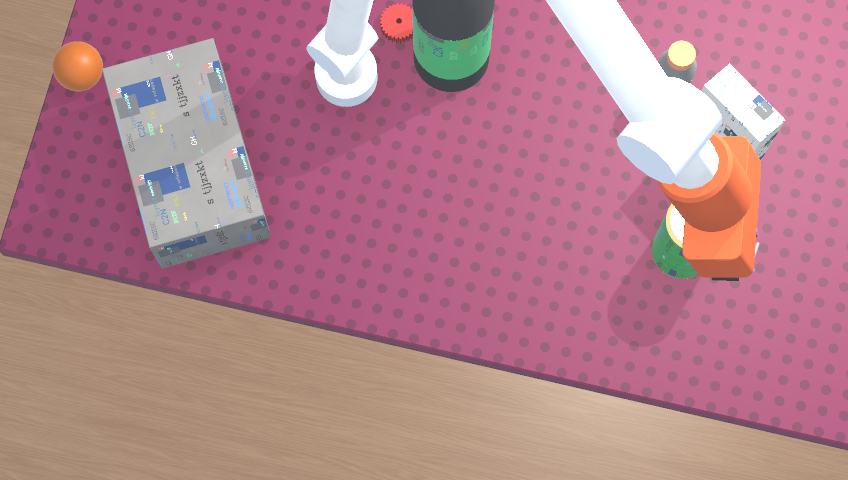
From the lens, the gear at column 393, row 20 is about 6.4 feet away.
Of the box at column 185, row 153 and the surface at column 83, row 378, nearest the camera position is the box at column 185, row 153.
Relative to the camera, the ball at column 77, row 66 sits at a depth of 6.2 feet.
